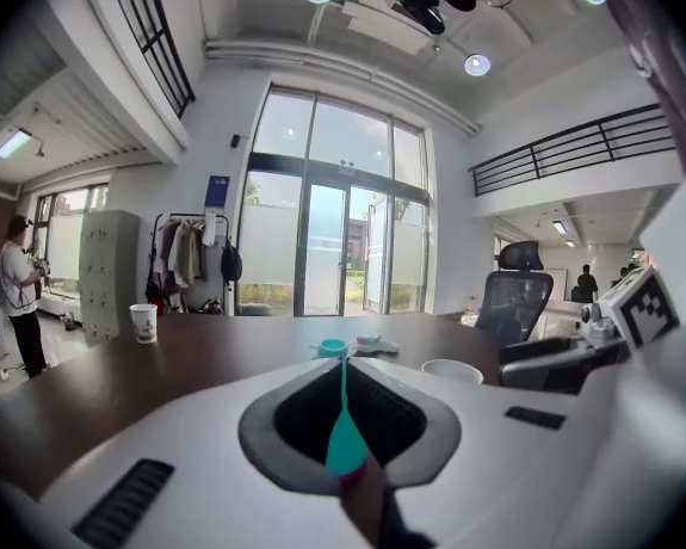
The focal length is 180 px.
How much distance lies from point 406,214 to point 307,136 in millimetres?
2342

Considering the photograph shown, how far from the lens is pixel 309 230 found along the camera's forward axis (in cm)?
278.1

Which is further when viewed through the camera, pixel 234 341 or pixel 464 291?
pixel 464 291

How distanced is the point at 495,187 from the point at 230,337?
491.6cm

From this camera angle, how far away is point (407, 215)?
3.32 m

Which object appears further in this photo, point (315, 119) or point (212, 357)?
point (315, 119)

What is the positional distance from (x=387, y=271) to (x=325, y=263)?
112.2 cm

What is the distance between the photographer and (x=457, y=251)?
3387 mm

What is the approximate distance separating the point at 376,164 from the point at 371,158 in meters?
0.15

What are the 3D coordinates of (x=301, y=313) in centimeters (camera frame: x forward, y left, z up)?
(278.6, 66.0, -61.9)

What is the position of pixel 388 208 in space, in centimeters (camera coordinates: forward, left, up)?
(314.3, -84.0, 122.2)

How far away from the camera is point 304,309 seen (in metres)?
2.84

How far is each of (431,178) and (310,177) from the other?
8.206 ft

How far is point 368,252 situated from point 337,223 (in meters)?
0.93

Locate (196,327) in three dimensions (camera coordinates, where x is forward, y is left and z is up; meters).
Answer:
(0.463, 0.459, -0.171)

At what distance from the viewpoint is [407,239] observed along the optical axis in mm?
3346

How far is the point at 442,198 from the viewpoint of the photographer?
10.564ft

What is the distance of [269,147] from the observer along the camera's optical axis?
8.104 feet

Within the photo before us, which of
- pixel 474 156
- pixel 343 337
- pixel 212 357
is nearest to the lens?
pixel 212 357

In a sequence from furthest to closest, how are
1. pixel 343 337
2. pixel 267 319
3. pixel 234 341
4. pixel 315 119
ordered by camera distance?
pixel 315 119 → pixel 267 319 → pixel 343 337 → pixel 234 341

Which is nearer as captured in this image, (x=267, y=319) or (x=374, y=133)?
(x=267, y=319)

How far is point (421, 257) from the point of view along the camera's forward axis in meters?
3.49

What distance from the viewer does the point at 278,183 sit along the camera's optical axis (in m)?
2.58
